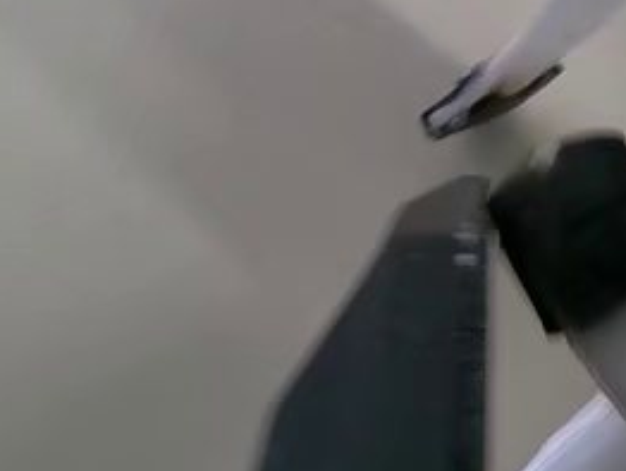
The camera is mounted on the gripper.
Estimate the distance from the camera to the spot at pixel (132, 77). Report lengths in millimeters.
126 mm
how far away is the spot at pixel (166, 104) from the camera in this shot
Report lengths in millimeters.
125 mm
Work out how far the spot at pixel (137, 378) is from the camera's viewpoint. Report lengths in millimeters.
111 mm
Distance from camera: which is greater, the spot at pixel (541, 288) or the spot at pixel (307, 113)?
the spot at pixel (307, 113)
Please tell me the depth of the spot at pixel (371, 137) as seen from the camera. Report lengths in millimeters.
129 mm
From the camera, how far is the spot at pixel (120, 290), in millimeters?
115 mm
What's the distance between the spot at pixel (120, 290) and the spot at pixel (307, 113), in millimeters?
34 mm
